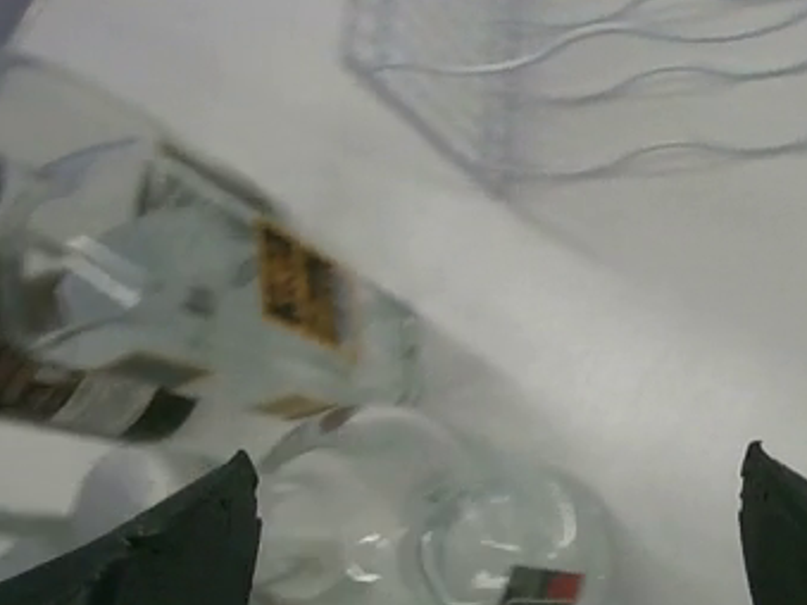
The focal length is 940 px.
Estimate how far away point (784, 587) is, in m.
0.123
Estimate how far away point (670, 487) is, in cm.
41.2
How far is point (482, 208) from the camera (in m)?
0.480
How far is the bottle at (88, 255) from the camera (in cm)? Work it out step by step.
Physical size ~ 8.4 cm
Opposite edges: (30, 348), (164, 137)
Size in the image = sqrt((164 - 30)**2 + (348 - 137)**2) = 250 px
Depth = focal length * physical size / size in the image = 940 * 8.4 / 250 = 31.6 cm
